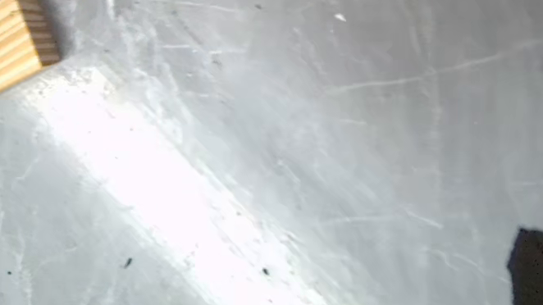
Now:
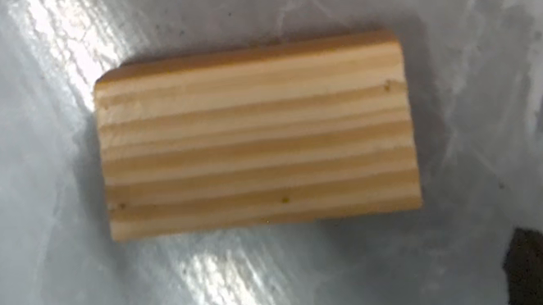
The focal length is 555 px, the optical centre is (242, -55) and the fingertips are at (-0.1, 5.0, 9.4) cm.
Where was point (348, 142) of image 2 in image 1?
[1, 47]
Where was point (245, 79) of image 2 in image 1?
out of view
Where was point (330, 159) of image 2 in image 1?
out of view
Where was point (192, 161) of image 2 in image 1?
out of view
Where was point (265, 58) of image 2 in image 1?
out of view
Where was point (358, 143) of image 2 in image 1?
[6, 46]
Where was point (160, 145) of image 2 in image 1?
out of view
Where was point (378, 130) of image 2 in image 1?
[13, 36]
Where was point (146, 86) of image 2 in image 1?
out of view
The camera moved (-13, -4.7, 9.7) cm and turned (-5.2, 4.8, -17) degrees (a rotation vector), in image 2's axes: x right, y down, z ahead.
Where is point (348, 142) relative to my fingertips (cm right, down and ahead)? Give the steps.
Match in image 1: (1, 47)
Lens distortion: small
With the camera's turn undone = (1, 47) rotated by (5.2, -4.8, 17) degrees = (-67, -85)
Shift in x = -67 - 348 = -415 px
Pixels from centre = -67 - 242 = -309 px
Depth = (focal length × move right - pixels from centre × move ahead) / shift = (555 × (-13) - (-309) × 9.7) / (-415) = (-7215 - (-2997.3)) / (-415) = -4217.7 / (-415) = 10.2 cm
Right of the camera ≈ 1.9 cm
Down from the camera ≈ 3.4 cm
Offset = (right, down, depth) - fingertips = (1.9, 3.4, 10.2) - (-0.1, 5.0, 9.4) = (2.0, -1.6, 0.8) cm
Between the fingers? maybe
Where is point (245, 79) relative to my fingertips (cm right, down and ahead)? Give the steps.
Match in image 1: out of view, so can't triangulate
Estimated depth ≈ 10.5 cm
Right of the camera = (x - centre x) × depth / focal length = (245 - 242) × 10.5 / 555 = 0.1 cm
Down from the camera = (y - centre y) × depth / focal length = (79 - (-55)) × 10.5 / 555 = 2.5 cm
Offset = (right, down, depth) - fingertips = (0.1, 2.5, 10.5) - (-0.1, 5.0, 9.4) = (0.2, -2.5, 1.1) cm
Between the fingers? no
